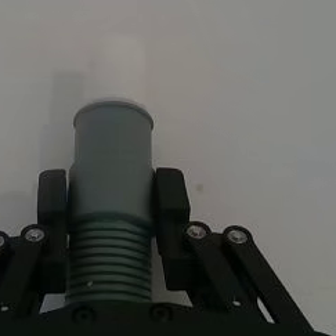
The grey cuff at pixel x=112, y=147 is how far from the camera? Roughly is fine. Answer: approximately 16cm
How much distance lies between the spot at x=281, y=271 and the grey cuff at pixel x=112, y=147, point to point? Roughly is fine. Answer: approximately 7cm
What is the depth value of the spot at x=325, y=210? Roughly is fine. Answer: approximately 19cm
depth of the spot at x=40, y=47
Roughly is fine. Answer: approximately 23cm
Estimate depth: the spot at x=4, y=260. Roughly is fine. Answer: approximately 14cm
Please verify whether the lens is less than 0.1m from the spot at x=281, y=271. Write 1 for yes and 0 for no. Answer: 0
